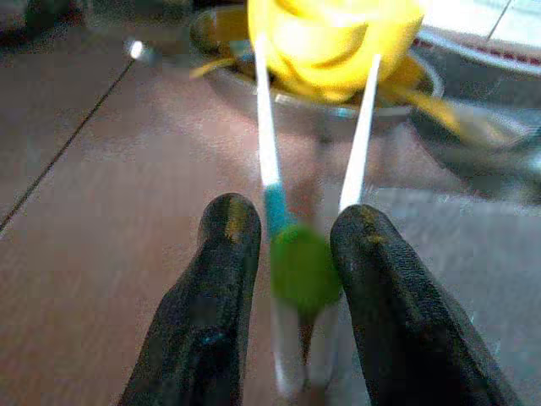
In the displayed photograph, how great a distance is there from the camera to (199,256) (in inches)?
2.91

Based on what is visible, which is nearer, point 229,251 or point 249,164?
point 229,251

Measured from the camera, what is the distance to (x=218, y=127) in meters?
0.185

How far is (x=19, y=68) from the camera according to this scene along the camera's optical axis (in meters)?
0.191

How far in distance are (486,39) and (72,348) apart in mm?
568

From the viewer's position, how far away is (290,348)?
0.099 m

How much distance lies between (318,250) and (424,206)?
0.207ft

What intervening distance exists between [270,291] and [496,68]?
0.467 metres

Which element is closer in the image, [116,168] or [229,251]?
[229,251]

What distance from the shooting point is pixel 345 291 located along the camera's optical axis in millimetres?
91

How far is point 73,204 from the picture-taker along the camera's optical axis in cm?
13.1

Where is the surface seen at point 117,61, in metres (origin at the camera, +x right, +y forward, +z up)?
(-0.099, 0.218, 0.091)

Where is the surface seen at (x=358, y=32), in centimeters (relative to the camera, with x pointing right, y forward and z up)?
(4.3, 16.8, 8.5)

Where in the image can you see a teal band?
(275, 207)

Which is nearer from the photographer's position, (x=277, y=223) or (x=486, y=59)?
(x=277, y=223)

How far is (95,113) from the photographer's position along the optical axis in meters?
0.175

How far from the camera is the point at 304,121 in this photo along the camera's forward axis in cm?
17.9

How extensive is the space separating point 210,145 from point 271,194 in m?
0.060
